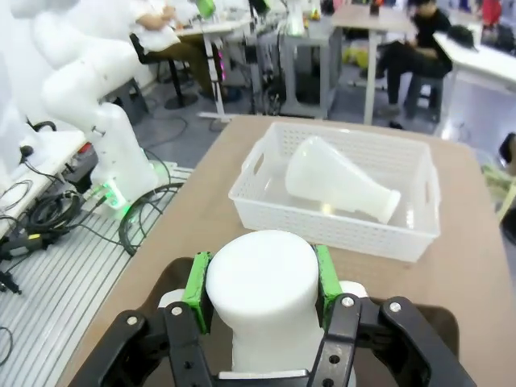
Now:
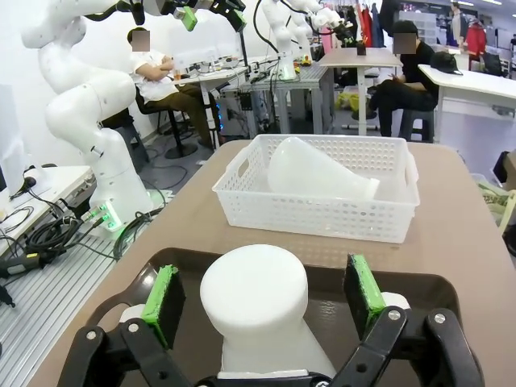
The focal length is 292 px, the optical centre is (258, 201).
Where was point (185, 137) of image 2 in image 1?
[185, 86]
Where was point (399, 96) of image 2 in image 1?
[410, 63]
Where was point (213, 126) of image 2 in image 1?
[215, 77]
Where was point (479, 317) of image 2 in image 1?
[473, 346]
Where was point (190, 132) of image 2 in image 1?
[191, 81]
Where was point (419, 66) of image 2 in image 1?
[434, 36]
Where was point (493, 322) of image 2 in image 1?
[485, 352]
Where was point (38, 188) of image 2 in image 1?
[35, 158]
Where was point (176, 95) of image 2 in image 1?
[178, 45]
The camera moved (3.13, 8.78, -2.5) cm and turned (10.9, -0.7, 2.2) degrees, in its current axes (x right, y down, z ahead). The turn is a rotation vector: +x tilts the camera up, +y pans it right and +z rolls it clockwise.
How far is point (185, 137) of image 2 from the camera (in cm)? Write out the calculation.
Match in image 1: (185, 86)
Lens distortion: too large to triangulate
Depth ~ 363.0 cm
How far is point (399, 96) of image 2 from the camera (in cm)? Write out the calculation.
Match in image 1: (410, 63)
Lens distortion: too large to triangulate
Depth ~ 218.7 cm
